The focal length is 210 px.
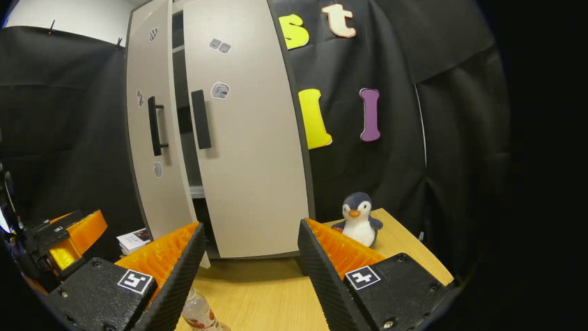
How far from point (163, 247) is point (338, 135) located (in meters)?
0.945

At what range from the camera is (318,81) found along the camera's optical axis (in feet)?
3.046

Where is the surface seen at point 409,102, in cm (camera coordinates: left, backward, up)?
(-66.6, -96.3, 36.3)

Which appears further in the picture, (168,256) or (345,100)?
(345,100)

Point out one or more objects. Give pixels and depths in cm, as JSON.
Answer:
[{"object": "toy penguin", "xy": [359, 219], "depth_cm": 58.1}]

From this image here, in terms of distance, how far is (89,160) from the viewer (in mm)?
539

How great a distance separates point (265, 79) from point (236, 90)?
0.067 m

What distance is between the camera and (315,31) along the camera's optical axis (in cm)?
88.9

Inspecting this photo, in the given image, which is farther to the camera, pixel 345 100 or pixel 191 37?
pixel 345 100

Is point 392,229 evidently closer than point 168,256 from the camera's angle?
No

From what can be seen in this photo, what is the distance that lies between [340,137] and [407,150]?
1.365ft

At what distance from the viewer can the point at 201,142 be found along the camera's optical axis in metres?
0.398

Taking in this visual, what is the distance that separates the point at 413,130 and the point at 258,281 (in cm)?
105.8

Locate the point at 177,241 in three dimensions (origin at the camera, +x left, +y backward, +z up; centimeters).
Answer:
(7.0, -11.1, -5.7)

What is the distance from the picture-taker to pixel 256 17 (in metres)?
0.383

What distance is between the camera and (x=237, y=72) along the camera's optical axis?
391 mm

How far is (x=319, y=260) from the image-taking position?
0.108 meters

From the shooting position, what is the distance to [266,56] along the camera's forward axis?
39.9 centimetres
